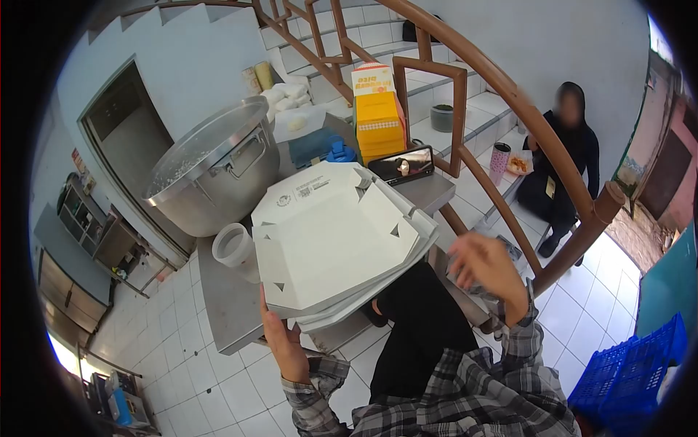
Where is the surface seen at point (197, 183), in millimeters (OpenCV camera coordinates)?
(-362, -69, 359)

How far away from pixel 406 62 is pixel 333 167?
13.68 inches

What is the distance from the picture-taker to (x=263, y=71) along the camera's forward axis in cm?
112.3

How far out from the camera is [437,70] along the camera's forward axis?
427 mm

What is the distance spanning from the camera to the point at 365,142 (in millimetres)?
513

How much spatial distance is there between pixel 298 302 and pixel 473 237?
27.7cm

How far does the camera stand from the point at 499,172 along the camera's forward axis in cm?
93.4

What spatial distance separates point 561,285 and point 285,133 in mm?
1754

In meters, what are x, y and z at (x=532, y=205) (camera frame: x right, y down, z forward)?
(0.937, -0.068, 1.042)

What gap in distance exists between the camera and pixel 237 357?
3.327 ft

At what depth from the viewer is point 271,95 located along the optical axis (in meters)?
1.038

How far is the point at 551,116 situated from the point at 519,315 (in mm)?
1145

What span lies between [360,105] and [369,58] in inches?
11.76

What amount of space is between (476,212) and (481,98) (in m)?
0.899

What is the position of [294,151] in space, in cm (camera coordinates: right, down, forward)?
(-27.5, -23.5, 74.8)

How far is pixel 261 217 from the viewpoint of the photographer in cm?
46.1

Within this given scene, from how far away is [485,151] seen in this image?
1.088m

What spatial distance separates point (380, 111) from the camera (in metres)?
0.453
